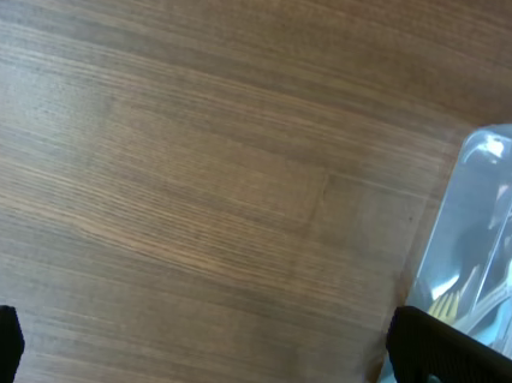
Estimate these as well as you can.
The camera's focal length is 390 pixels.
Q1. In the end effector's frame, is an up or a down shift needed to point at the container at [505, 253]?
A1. You'd move down.

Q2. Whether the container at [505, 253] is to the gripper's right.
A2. yes

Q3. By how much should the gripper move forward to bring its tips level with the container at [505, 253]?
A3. The container at [505, 253] is 0.178 metres ahead.

